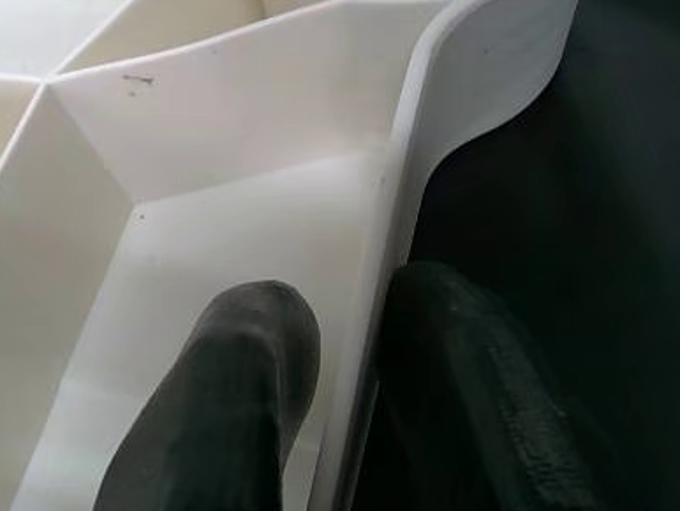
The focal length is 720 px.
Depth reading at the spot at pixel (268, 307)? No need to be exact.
The depth is 3 inches.

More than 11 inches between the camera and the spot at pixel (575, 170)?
No.

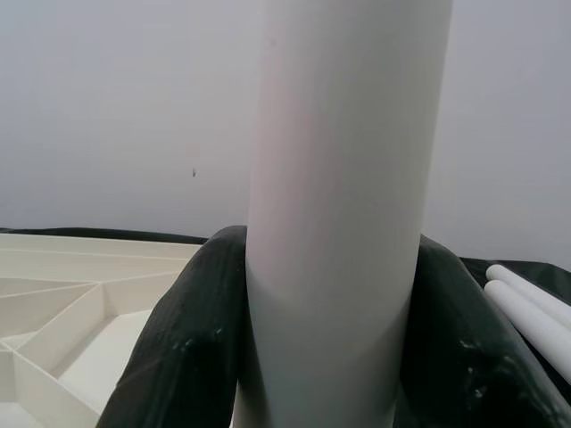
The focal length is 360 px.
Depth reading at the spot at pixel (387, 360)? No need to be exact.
The depth is 3 inches.

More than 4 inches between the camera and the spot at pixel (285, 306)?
No.

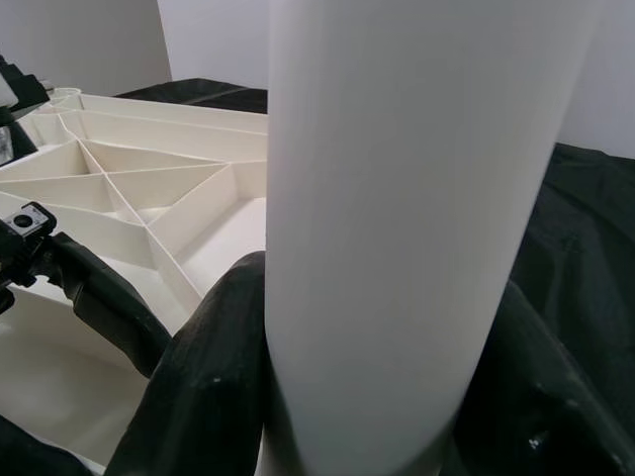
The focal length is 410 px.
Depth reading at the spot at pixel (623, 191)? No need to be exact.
The depth is 16 inches.

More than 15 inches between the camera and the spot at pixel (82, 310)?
No.

